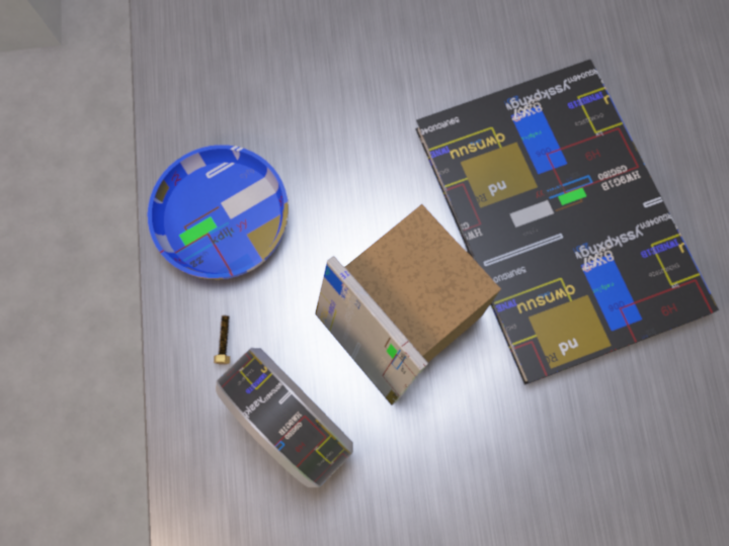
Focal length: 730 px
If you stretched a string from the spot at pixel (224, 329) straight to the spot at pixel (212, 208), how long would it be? About 85 millimeters.
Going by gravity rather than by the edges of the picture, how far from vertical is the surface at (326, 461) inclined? About 30 degrees.
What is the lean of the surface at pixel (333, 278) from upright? About 13 degrees.
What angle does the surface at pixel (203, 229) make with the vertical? About 90 degrees.
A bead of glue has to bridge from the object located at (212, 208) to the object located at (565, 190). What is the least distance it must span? About 100 millimeters.
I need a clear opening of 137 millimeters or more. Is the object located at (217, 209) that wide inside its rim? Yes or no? No.
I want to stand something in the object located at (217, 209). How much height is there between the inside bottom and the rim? About 14 millimeters.
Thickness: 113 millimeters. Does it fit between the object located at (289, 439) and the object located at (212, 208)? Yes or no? No.
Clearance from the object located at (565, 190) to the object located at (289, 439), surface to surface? About 116 millimeters.
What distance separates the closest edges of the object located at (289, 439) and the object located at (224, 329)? About 23 millimeters.
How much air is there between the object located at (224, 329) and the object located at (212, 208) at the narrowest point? About 23 millimeters.
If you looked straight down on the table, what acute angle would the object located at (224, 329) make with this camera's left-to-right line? About 88 degrees.
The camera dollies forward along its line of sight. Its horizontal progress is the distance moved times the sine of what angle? About 15 degrees.
